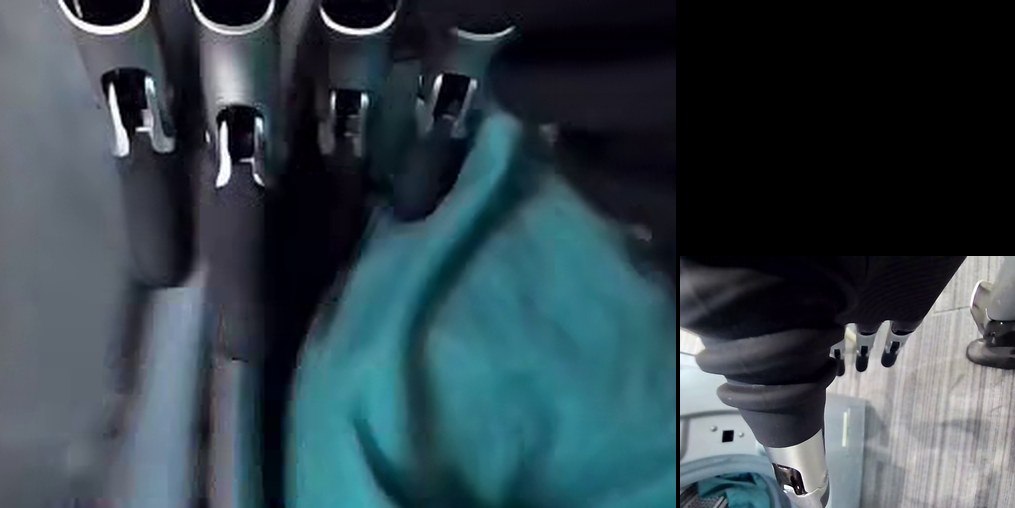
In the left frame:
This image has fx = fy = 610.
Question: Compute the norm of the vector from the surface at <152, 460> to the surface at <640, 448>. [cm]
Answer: They're about 9.8 centimeters apart.

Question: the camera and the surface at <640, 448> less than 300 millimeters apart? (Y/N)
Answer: Y

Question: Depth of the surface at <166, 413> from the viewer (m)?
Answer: Looks like 0.102 meters.

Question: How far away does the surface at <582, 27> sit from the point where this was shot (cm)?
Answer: I'd estimate 6.9 centimeters.

